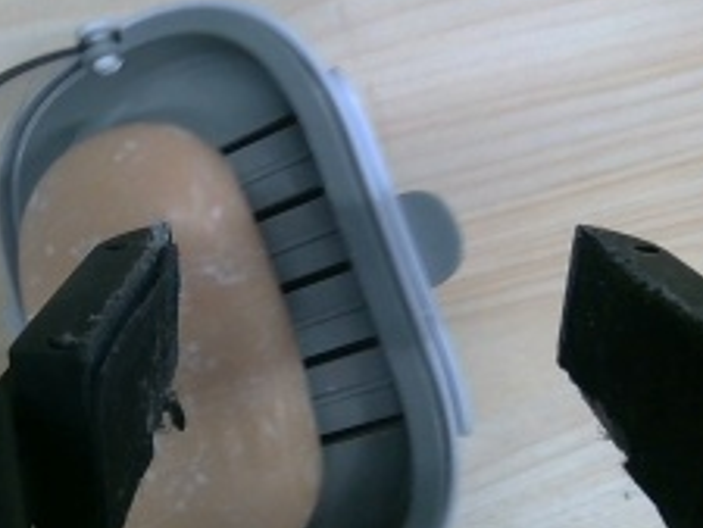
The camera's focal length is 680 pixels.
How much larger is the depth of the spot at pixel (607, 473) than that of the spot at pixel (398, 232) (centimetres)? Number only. 6.9
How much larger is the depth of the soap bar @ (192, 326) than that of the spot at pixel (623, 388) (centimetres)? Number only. 3.2
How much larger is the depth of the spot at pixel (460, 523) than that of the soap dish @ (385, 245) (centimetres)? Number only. 6.3
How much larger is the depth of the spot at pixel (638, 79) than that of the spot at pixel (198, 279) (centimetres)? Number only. 8.7
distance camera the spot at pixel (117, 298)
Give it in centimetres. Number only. 7.6
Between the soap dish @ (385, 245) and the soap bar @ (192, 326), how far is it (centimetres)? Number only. 3.8
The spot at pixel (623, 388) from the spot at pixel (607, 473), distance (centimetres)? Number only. 12.1
